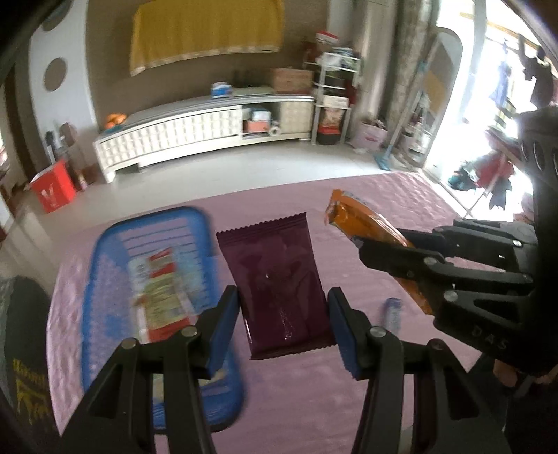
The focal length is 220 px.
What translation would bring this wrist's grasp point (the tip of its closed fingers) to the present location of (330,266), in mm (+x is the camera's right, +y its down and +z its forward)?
(88, 25, 246)

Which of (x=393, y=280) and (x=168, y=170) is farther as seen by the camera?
(x=168, y=170)

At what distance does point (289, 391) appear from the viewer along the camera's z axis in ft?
0.759

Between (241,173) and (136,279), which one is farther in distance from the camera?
(241,173)

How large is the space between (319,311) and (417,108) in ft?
8.883

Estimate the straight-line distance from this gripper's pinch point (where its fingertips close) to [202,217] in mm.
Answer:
181

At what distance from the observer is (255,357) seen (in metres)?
0.111

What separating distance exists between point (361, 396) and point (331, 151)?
1726 millimetres

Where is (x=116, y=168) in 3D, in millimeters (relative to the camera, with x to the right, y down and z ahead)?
(-1265, -502, 1217)

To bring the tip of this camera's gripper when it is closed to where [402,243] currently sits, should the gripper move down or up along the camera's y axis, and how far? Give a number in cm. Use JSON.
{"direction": "up", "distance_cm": 2.9}

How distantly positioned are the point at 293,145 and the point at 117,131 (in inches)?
55.16

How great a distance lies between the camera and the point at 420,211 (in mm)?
509

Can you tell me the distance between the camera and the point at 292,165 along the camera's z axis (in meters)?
1.454

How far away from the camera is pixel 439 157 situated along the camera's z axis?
1.454 m

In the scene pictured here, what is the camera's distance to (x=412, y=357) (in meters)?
0.061

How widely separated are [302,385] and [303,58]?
6.800 feet

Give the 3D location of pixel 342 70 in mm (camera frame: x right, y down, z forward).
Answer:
(475, -1278, 1263)

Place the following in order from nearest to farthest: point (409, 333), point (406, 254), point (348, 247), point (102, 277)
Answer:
point (406, 254) → point (102, 277) → point (409, 333) → point (348, 247)

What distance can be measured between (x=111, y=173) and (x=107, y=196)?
0.233 metres

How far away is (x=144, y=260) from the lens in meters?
0.278

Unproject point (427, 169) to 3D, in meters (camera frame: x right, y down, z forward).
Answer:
(1.343, -0.593, 1.577)

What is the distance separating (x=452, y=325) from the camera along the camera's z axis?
0.061 m

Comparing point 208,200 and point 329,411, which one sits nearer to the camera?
point 329,411

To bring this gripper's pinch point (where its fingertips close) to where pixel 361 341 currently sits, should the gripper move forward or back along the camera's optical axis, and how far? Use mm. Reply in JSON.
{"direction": "back", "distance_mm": 59}

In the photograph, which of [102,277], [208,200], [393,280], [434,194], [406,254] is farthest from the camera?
[434,194]

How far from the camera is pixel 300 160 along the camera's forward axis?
4.961 ft

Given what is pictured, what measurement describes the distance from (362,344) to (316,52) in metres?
1.885
